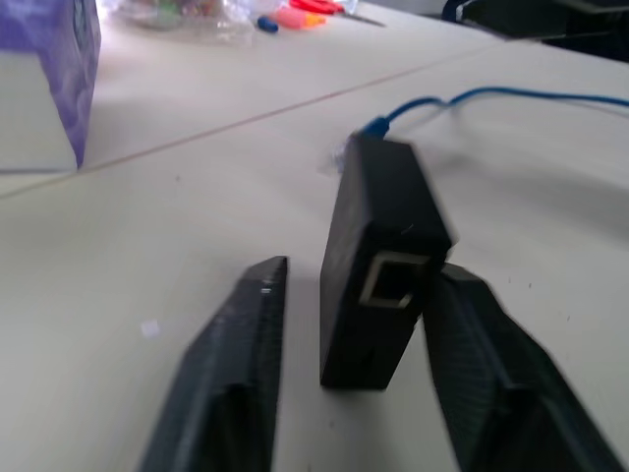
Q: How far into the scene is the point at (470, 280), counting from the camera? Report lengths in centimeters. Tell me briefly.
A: 8.1 cm.
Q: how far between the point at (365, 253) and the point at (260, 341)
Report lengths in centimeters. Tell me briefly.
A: Around 2.8 cm, point to point.
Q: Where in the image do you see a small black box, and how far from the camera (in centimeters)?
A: (378, 256), 8.0 cm
